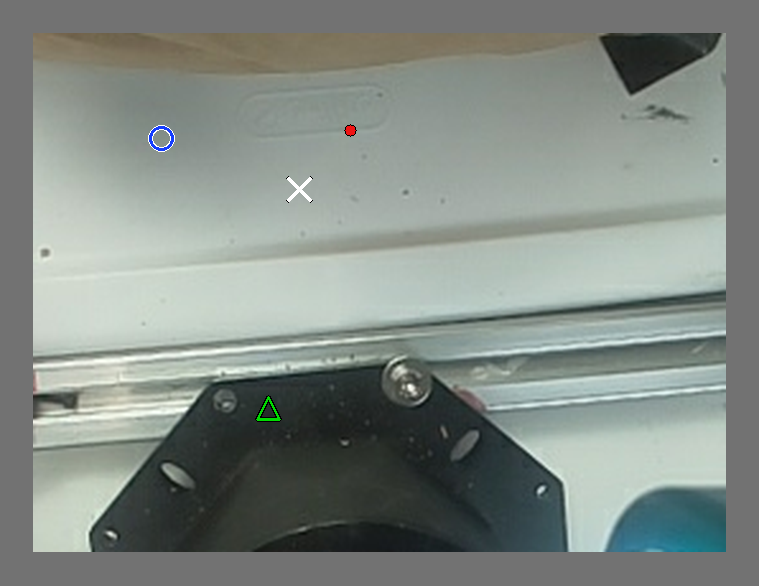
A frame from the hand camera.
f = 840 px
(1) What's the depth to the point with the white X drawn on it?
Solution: The camera is 283 mm from the point with the white X drawn on it.
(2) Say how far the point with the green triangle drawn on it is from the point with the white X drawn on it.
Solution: I get 74 mm.
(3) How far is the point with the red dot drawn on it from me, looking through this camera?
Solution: About 285 mm from the camera.
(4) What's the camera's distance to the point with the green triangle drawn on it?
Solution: Around 278 mm.
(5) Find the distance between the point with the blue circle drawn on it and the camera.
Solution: The point with the blue circle drawn on it sits about 276 mm away.
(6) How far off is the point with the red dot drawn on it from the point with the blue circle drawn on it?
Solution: It's about 64 mm.
